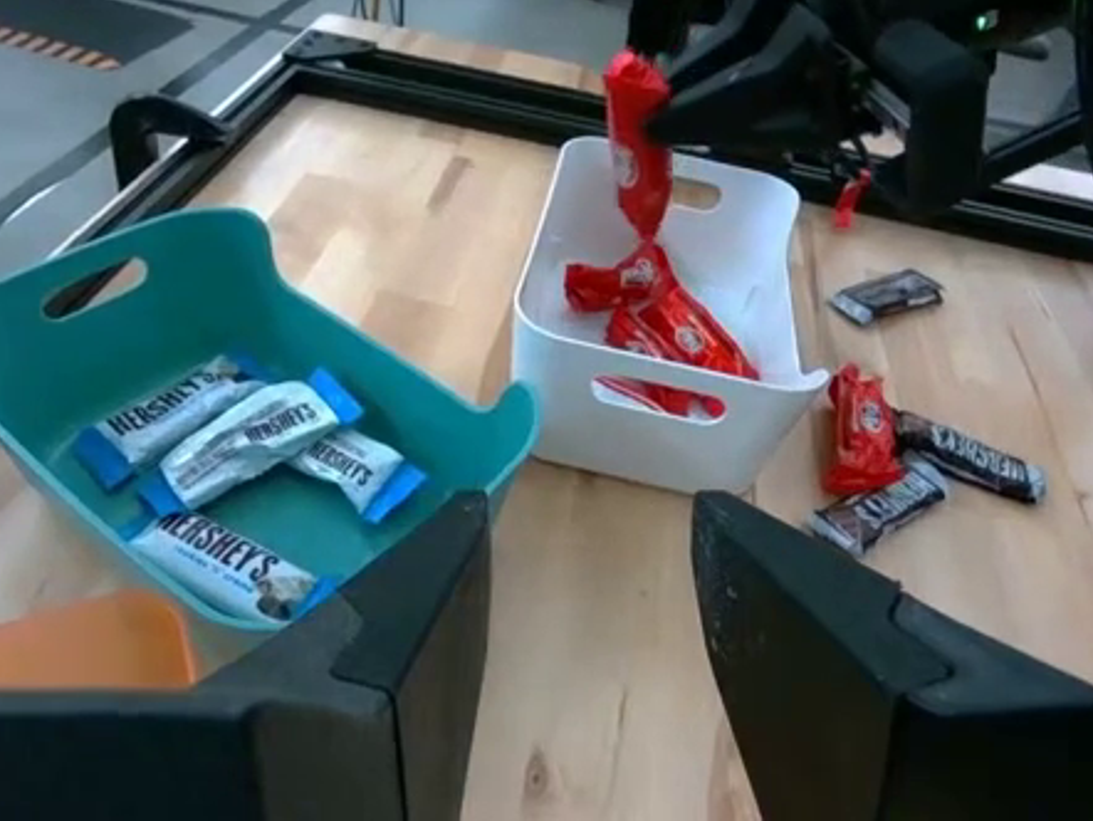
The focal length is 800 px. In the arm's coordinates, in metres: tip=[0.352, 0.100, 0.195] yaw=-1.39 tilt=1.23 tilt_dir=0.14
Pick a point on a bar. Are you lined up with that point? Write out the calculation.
Bar: pixel (639, 142)
Where the gripper would land if lowered vertically: below the image
Gap right in the image ≈ 0.043 m
Gap up in the image ≈ 0.253 m
Image right, in the arm's axes = (cos(yaw), sin(yaw)) = (cos(-1.39), sin(-1.39)) = (0.180, -0.984)
Image up, in the arm's axes = (-sin(yaw), cos(yaw)) = (0.984, 0.180)
Move = gap right · image right + gap up · image up = 0.043 · (0.180, -0.984) + 0.253 · (0.984, 0.180) = (0.257, 0.003) m
Goal = tip + move = (0.352, 0.100) + (0.257, 0.003) = (0.609, 0.103) m
Distance to move = √(0.257² + 0.003²) = 0.257 m
Lined up (within 0.02 m)? 0.257 ≥ 0.02, so no
